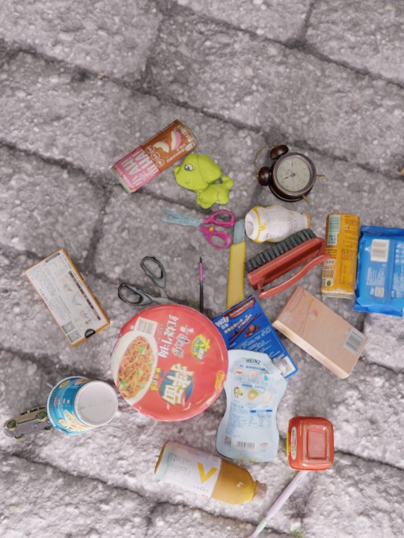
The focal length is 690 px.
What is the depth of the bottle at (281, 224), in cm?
118.0
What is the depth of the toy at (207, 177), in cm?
118.6
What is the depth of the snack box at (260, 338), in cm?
117.9
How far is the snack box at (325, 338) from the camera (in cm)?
118.3
